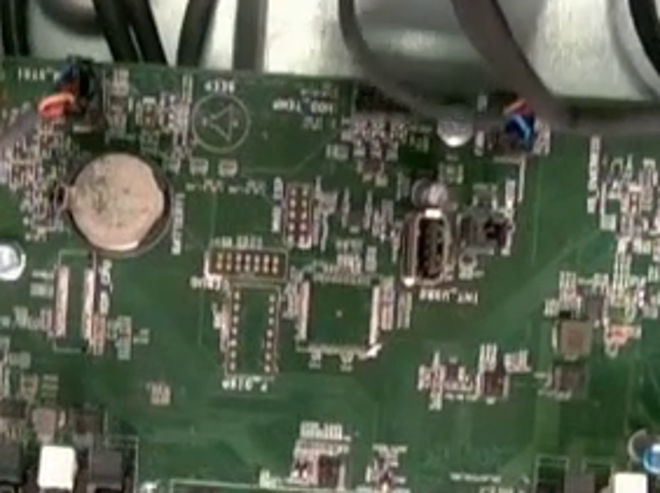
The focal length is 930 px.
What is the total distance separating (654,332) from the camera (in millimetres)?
204

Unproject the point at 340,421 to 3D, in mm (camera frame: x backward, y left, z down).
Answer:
(-200, -2, 38)

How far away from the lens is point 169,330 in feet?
0.651

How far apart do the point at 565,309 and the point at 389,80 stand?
62 mm

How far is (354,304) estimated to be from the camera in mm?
201

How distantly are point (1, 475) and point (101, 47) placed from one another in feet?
0.325

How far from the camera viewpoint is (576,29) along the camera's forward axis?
218 mm

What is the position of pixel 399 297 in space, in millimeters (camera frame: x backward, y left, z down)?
(-201, -15, 11)

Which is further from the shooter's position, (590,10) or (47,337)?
(590,10)

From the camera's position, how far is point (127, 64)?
0.655ft

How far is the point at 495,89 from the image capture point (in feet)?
0.687

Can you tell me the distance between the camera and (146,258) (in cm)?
19.8

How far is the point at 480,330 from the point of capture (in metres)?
0.202

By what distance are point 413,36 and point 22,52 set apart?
0.294 ft

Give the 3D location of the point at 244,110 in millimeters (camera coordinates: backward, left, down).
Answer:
(-200, 19, -29)

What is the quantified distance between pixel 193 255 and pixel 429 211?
2.02 inches

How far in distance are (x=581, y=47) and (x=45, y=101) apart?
0.121m

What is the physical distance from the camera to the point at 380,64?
8.33 inches

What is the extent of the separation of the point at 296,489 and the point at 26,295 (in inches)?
2.83
